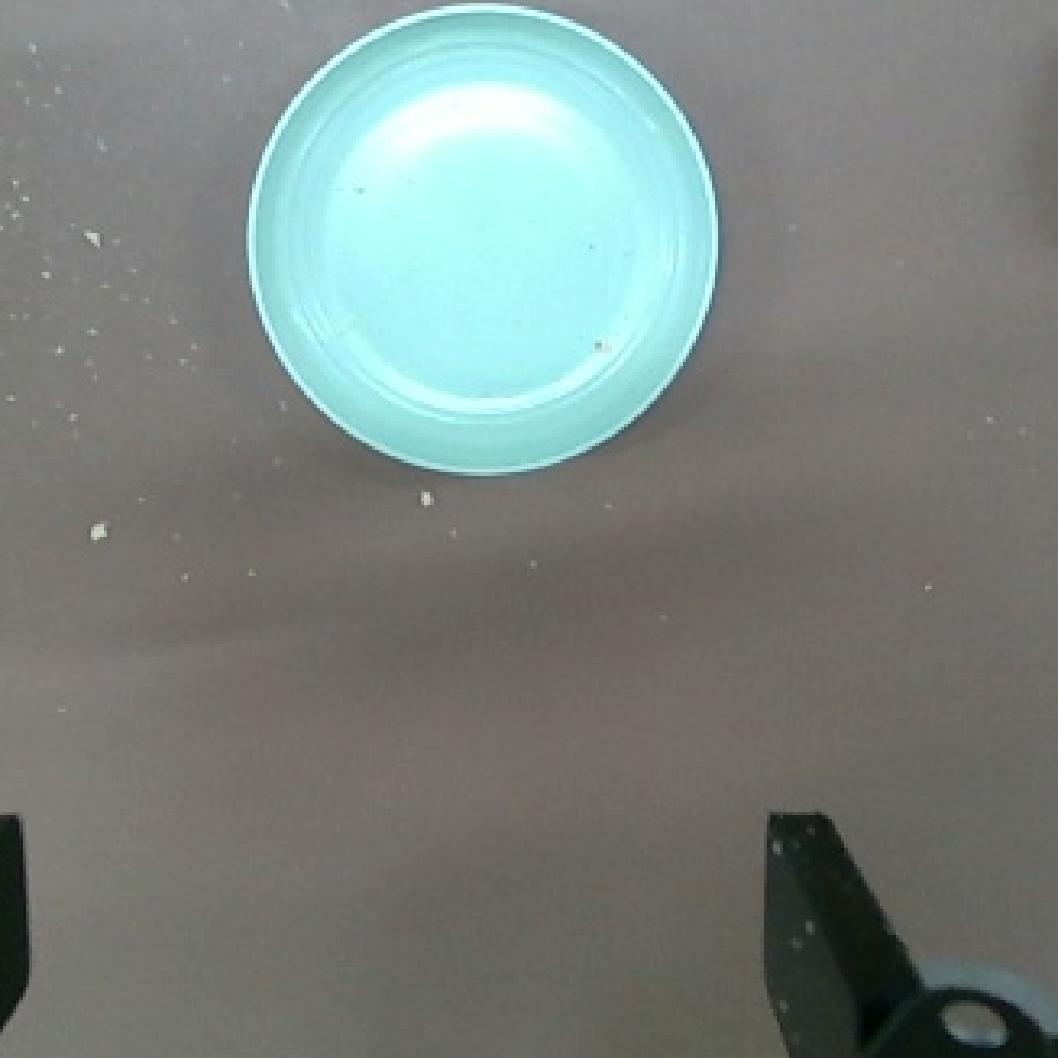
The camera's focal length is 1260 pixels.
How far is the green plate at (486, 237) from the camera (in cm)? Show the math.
Real span ≈ 20.0 cm
Opposite edges: (247, 239), (719, 239)
Span in the image = 719 - 247 = 472 px
Depth = focal length * real span / span in the image = 1260 * 20.0 / 472 = 53.4 cm
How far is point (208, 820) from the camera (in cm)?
60.0
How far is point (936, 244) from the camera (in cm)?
55.5
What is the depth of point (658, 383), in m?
0.544
